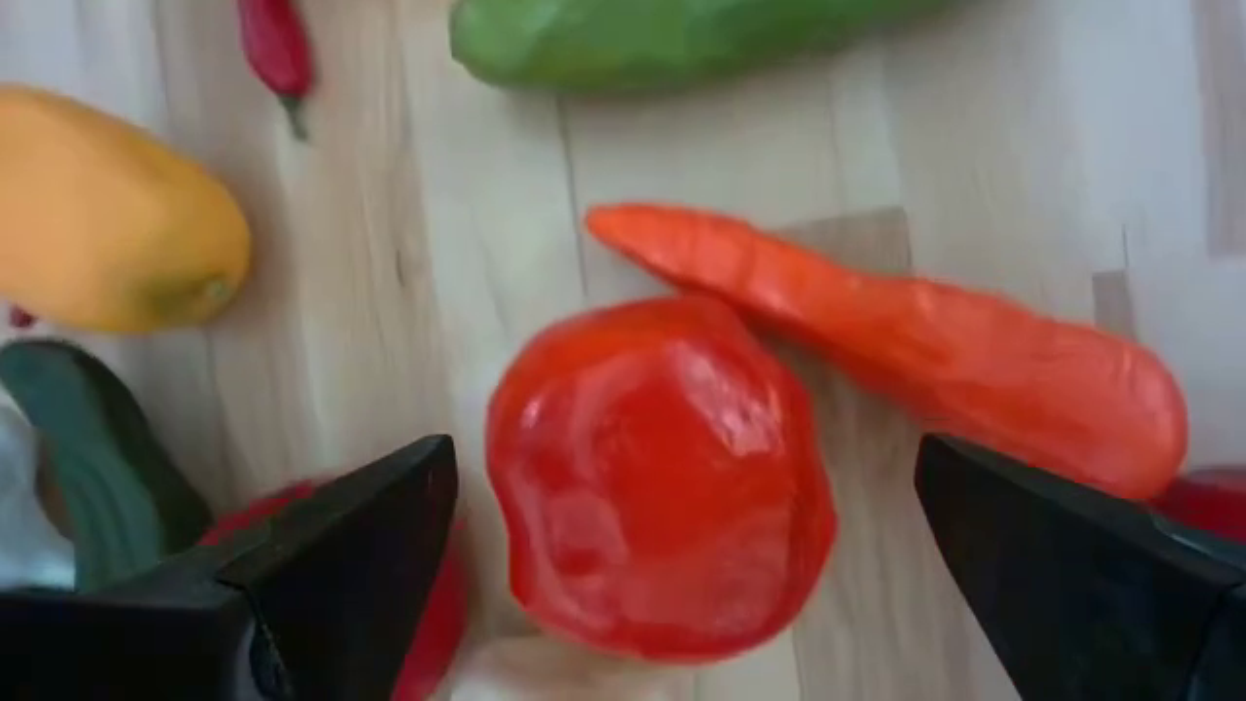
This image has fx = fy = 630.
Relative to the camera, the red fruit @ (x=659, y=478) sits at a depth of 0.127 meters.
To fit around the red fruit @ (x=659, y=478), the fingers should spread 0.069 meters.
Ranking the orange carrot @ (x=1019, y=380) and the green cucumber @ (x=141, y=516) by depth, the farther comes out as the green cucumber.
